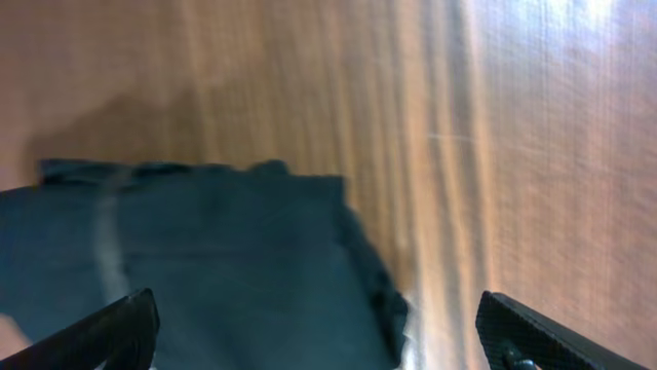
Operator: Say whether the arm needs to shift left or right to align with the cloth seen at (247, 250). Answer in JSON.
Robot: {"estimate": "left"}
